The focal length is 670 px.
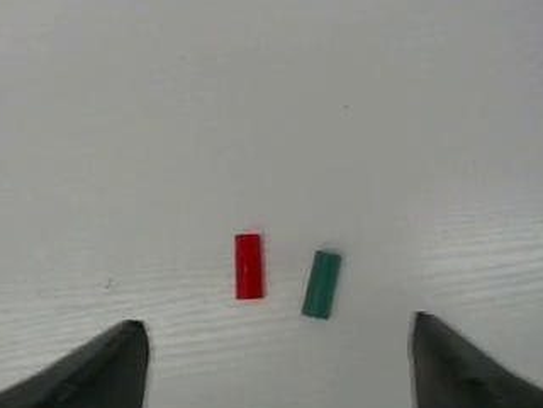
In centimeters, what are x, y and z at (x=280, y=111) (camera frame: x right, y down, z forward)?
(0.5, -4.3, 32.0)

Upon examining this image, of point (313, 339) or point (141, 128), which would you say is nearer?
point (313, 339)

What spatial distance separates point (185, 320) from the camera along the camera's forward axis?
316 mm

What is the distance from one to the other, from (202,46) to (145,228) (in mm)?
92

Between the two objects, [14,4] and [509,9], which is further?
[14,4]

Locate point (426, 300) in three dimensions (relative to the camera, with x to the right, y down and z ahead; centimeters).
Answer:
(7.0, 4.3, 29.8)

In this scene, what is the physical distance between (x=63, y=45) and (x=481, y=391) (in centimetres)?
30.2

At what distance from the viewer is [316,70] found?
0.320 m

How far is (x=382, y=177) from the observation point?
30.8 cm

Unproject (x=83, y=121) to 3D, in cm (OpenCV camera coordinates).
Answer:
(-9.2, -4.0, 33.7)

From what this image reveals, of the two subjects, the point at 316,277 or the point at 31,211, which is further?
the point at 31,211

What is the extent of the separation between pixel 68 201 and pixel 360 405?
0.171 m

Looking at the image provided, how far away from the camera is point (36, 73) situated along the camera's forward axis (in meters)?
0.345

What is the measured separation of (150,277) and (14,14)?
6.00 inches

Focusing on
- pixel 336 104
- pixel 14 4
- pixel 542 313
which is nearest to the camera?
pixel 542 313

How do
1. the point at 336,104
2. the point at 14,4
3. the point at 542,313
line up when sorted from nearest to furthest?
1. the point at 542,313
2. the point at 336,104
3. the point at 14,4

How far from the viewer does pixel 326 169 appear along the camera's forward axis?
1.028 ft

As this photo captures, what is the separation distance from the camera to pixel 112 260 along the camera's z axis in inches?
12.84

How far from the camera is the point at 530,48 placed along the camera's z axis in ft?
0.997

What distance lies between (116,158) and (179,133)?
3.4 centimetres

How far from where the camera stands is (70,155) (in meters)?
0.336

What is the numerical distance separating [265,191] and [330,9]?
9.1 cm

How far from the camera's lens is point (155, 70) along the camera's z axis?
0.334 meters
